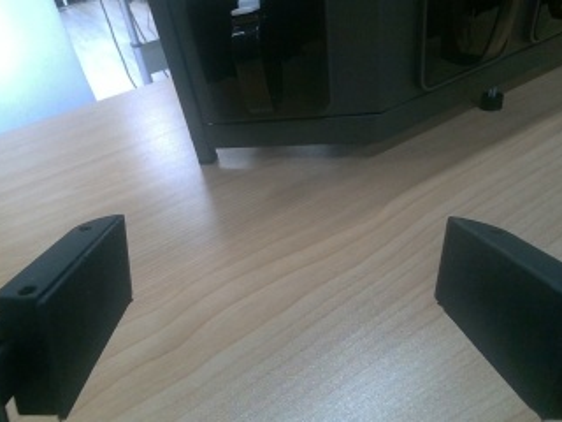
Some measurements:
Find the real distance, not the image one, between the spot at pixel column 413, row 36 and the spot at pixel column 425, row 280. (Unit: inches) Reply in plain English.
The Euclidean distance from the spot at pixel column 413, row 36 to the spot at pixel column 425, row 280 measures 5.3 in.
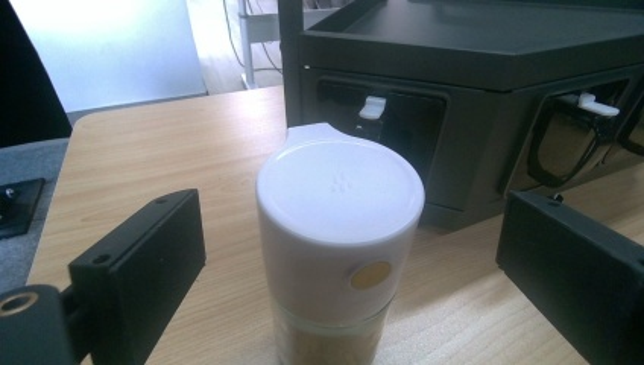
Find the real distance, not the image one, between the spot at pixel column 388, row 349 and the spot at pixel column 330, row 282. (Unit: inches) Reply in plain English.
The Euclidean distance from the spot at pixel column 388, row 349 to the spot at pixel column 330, row 282 measures 4.0 in.
